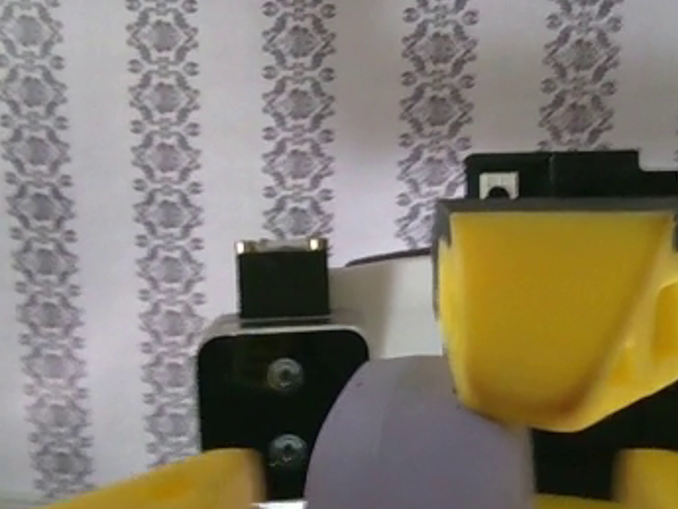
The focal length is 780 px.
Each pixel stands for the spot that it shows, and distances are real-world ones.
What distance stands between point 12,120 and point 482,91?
0.473 metres

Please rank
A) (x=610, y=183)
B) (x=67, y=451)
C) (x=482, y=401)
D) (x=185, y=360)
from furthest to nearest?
(x=67, y=451) > (x=185, y=360) > (x=610, y=183) > (x=482, y=401)

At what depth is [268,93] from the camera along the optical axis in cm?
75.9

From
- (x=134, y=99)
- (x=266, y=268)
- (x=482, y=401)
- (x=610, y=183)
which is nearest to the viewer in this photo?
(x=482, y=401)

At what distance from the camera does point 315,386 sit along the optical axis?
185 mm

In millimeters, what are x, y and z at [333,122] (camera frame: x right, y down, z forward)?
(-5, -130, 758)

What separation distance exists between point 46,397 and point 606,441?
844 mm

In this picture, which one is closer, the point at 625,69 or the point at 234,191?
the point at 625,69

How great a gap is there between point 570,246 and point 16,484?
3.203 ft

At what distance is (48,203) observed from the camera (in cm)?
83.4

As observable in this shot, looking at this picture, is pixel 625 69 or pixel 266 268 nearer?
pixel 266 268

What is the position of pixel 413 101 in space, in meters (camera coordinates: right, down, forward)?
(0.072, -0.149, 0.737)

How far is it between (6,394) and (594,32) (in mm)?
739

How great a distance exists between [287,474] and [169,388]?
721mm

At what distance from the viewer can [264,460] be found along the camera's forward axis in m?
0.186

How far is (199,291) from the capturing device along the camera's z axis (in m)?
0.836

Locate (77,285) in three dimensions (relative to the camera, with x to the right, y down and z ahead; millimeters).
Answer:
(-274, 31, 859)

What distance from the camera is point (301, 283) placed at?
0.638 ft

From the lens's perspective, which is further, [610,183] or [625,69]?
[625,69]

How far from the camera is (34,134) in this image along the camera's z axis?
0.813 metres

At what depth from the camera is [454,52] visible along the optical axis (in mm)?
717

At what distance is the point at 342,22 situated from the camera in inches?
28.61

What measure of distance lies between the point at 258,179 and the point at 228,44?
135 millimetres
